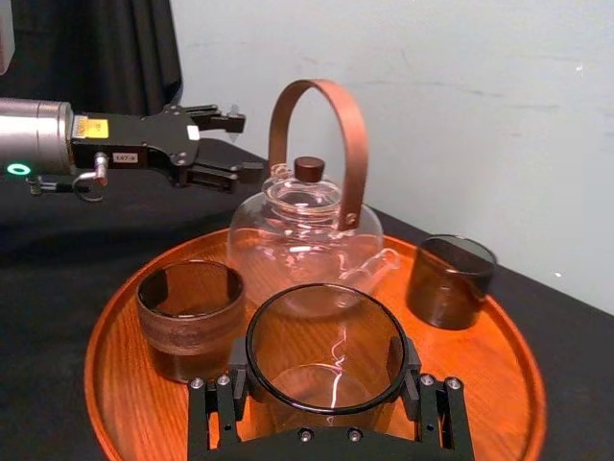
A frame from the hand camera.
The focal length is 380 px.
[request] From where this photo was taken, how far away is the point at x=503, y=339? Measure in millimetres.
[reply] 314mm
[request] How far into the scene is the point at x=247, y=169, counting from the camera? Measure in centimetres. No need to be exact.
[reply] 33cm
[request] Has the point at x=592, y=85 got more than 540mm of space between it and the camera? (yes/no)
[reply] No
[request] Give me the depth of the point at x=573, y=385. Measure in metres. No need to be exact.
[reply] 0.28m
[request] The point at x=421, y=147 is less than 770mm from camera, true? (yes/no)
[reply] Yes
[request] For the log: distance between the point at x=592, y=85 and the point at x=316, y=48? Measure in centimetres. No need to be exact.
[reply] 37cm
